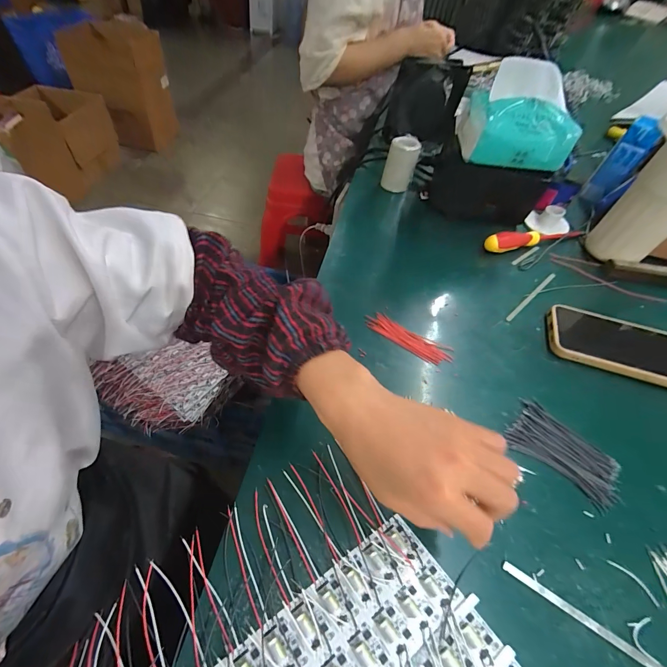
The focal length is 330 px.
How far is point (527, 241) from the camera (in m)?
0.471
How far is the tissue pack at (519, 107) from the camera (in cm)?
40.8
